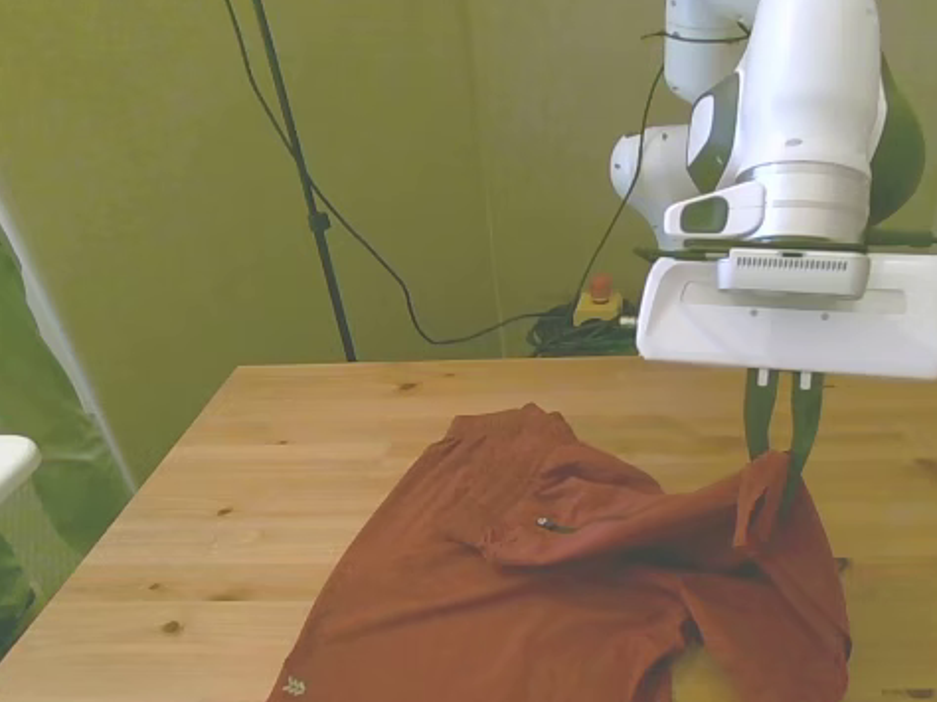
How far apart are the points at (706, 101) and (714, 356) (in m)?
0.189
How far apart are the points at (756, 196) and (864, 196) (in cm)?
6.9
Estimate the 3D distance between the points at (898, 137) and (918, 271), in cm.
14.8
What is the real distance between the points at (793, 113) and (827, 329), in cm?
13.4
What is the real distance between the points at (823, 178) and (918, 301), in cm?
9.5
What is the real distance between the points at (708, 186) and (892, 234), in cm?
14.4
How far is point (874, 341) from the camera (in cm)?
48.1
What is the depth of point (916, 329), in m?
0.475
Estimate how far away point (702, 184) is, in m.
0.578
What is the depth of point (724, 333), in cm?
50.6
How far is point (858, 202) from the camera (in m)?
0.478
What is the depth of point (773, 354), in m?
0.497
